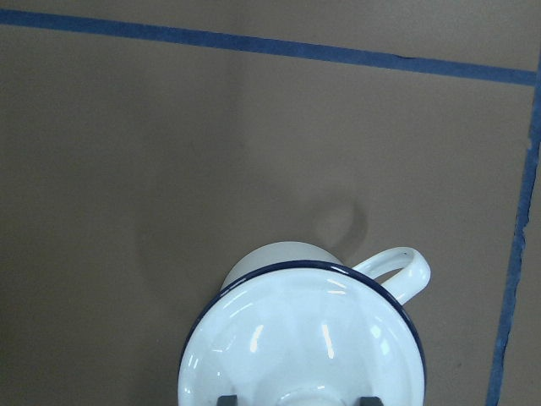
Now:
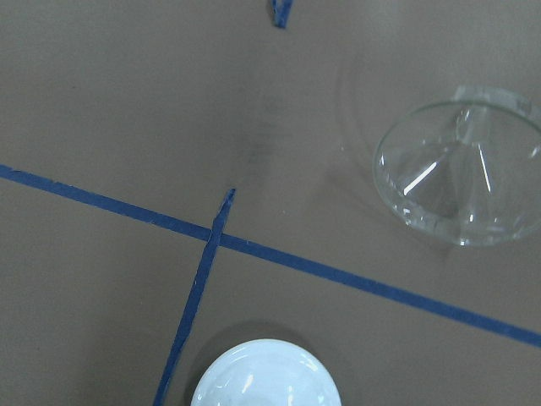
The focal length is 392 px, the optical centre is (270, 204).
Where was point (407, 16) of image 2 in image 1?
out of view
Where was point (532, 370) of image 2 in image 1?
[330, 91]
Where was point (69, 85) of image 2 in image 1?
out of view
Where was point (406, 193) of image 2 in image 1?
out of view
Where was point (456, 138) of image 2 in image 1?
out of view
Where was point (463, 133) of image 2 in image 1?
out of view
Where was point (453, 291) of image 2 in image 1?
[230, 18]
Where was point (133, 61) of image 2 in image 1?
out of view
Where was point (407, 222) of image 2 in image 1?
out of view
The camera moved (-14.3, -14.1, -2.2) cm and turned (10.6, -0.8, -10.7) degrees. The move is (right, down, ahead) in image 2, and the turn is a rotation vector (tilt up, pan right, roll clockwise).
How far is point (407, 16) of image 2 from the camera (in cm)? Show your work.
Match in image 1: out of view, so can't triangulate
Estimated depth ≈ 32.4 cm
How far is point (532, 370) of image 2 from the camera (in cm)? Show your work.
Match in image 1: (330, 91)
Lens distortion: small
Without the rotation = (330, 91) rotated by (-10.6, 0.8, 10.7) degrees = (346, 179)
Disparity in y = 179 - 370 = -191 px
Pixels from centre = 179 - 204 = -25 px
Depth = (focal length × move down - pixels from centre × move ahead) / disparity = (392 × (-14.1) - (-25) × (-2.2)) / (-191) = (-5527.2 - 55) / (-191) = -5582.2 / (-191) = 29.2 cm
